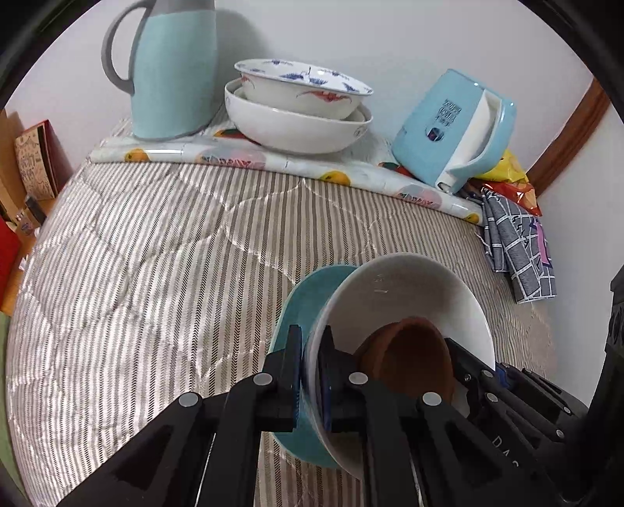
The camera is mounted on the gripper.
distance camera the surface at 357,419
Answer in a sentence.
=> The range from the camera to the surface at 357,419 is 66mm.
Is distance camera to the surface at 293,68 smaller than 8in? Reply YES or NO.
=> NO
